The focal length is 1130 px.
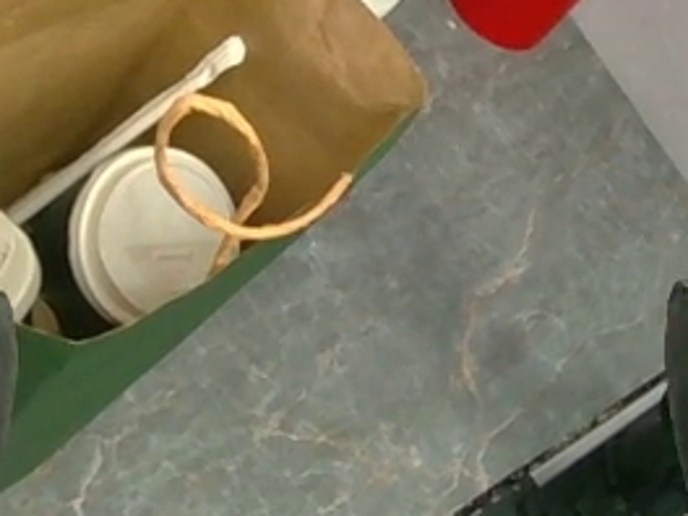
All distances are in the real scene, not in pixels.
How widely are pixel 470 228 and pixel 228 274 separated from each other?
0.443 metres

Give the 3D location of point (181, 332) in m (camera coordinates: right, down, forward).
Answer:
(-0.068, 0.030, 0.474)

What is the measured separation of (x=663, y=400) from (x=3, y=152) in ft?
1.595

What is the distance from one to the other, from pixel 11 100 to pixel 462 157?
443 millimetres

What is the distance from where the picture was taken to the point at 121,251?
0.517m

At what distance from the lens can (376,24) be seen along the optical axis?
19.04 inches

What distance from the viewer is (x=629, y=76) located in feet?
3.393

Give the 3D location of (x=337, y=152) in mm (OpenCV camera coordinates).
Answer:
(-3, -50, 524)

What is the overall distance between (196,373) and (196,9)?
0.777 ft

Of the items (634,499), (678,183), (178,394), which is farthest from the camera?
(678,183)

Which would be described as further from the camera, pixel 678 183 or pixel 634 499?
pixel 678 183

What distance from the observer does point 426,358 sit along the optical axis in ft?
2.498

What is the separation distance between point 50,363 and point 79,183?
0.207 metres

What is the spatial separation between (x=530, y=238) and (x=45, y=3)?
0.505 meters

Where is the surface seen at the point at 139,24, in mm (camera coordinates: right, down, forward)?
(-95, -109, 518)

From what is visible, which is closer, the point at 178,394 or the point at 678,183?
the point at 178,394

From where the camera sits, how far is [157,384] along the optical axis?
65.7 centimetres

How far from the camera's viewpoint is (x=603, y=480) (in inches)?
30.37

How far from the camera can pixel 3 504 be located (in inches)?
23.12

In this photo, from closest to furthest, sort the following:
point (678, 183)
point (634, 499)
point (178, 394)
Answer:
point (178, 394) → point (634, 499) → point (678, 183)

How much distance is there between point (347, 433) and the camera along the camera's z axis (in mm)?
704

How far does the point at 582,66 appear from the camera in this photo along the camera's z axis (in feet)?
3.263
